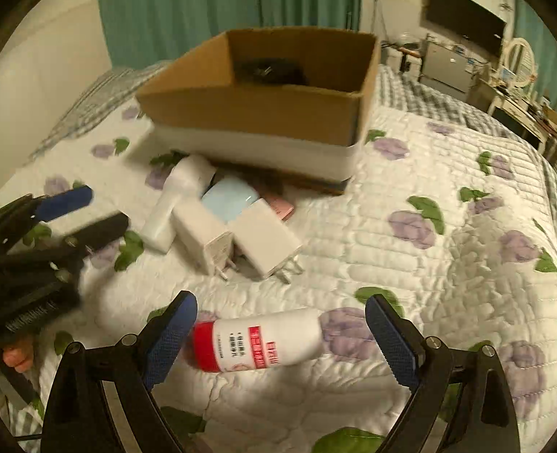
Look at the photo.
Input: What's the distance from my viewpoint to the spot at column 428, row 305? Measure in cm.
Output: 13.4 cm
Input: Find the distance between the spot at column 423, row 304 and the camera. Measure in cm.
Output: 13.6 cm
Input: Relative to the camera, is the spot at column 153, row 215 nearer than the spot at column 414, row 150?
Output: yes
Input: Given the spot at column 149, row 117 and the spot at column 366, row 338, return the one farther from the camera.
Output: the spot at column 149, row 117
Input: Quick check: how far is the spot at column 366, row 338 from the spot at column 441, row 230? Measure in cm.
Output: 12.4 cm
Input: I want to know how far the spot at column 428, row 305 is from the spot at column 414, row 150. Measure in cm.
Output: 19.0 cm
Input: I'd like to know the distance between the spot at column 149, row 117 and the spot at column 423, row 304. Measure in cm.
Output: 30.5 cm
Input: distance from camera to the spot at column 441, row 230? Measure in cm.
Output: 17.0 cm
